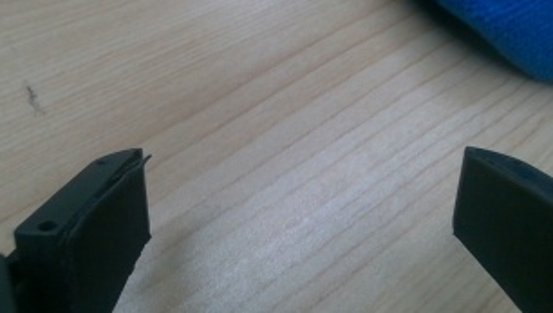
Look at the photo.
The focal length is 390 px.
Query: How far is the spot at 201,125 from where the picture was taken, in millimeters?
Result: Depth: 136 millimeters.
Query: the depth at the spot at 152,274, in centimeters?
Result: 11.1 centimeters, roughly.
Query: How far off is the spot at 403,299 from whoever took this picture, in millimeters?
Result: I'd say 111 millimeters.
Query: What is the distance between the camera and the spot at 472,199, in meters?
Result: It's about 0.092 meters away.
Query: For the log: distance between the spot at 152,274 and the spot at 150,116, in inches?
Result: Roughly 2.2 inches.
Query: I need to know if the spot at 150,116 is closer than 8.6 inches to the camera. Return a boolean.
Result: True
